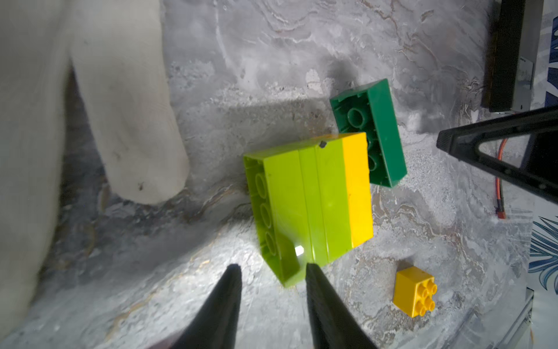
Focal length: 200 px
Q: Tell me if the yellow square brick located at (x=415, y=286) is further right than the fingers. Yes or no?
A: yes
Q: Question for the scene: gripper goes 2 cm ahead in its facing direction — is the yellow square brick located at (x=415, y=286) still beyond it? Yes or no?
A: yes
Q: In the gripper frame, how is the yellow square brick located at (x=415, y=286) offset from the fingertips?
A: right 13.0 cm, then down 8.6 cm, then forward 5.1 cm
